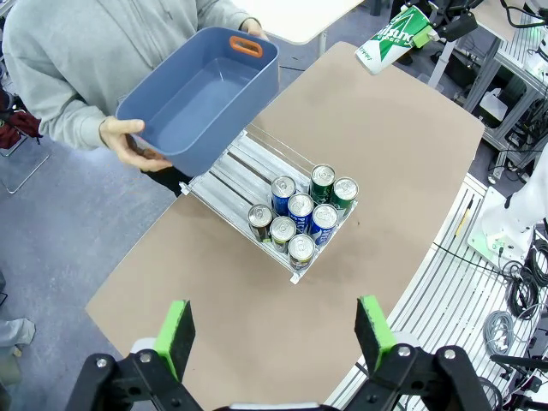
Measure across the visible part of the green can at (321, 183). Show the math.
True size ~ 4.4 cm
Opposite edges: (311, 183), (332, 185)
Apparent size = sqrt((332 - 311)**2 + (185 - 183)**2) = 21 px
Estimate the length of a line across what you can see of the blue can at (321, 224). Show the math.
True size ~ 4.6 cm
Opposite edges: (312, 223), (335, 226)
Apparent size = sqrt((335 - 312)**2 + (226 - 223)**2) = 23 px
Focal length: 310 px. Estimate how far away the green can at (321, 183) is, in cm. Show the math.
Distance from the camera = focal length * true size / apparent size = 310 * 4.4 / 21 = 65.0 cm
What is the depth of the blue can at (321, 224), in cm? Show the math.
Distance from the camera = focal length * true size / apparent size = 310 * 4.6 / 23 = 62.0 cm
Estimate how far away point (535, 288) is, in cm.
74.8
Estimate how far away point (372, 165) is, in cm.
79.2
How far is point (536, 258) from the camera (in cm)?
77.5
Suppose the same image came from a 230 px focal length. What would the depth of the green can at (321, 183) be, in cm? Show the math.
Distance from the camera = focal length * true size / apparent size = 230 * 4.4 / 21 = 48.2 cm
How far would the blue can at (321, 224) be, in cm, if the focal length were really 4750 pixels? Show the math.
Distance from the camera = focal length * true size / apparent size = 4750 * 4.6 / 23 = 950.0 cm
